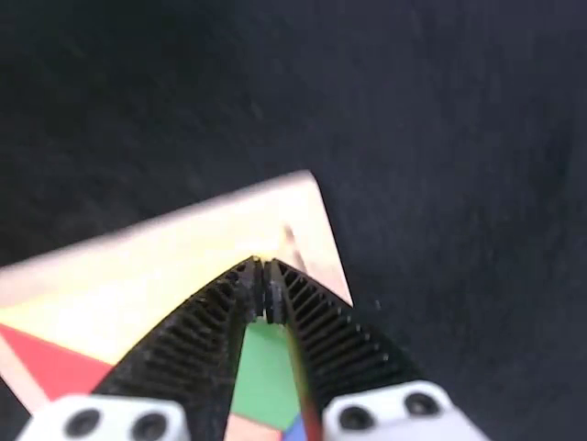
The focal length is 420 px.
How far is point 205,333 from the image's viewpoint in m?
0.10

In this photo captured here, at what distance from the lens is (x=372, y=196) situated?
0.13 metres

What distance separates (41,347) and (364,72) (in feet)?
0.45

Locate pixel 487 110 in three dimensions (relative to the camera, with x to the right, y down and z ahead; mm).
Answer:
(56, -29, 117)

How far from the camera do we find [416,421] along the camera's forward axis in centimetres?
7.3

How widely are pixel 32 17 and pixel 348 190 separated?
0.308 ft

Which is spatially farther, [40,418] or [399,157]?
[399,157]

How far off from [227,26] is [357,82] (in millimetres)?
36

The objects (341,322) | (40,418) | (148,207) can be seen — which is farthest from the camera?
(148,207)

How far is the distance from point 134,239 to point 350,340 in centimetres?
7.3

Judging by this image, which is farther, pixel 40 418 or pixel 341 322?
pixel 341 322

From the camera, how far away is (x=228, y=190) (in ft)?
0.40

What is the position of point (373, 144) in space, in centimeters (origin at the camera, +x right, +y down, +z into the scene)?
(2.4, -2.0, 11.9)

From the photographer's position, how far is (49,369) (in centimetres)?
14.6

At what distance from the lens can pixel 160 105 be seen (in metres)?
0.11

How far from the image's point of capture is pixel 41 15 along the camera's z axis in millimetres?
103

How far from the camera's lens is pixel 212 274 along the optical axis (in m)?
0.13

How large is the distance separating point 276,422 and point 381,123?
0.11 m

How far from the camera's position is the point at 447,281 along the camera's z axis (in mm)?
139

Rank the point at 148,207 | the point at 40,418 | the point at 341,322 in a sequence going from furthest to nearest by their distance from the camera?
1. the point at 148,207
2. the point at 341,322
3. the point at 40,418

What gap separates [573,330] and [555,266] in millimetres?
30

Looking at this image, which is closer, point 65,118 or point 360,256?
point 65,118

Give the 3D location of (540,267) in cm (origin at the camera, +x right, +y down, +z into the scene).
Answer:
(8.3, 1.8, 13.8)
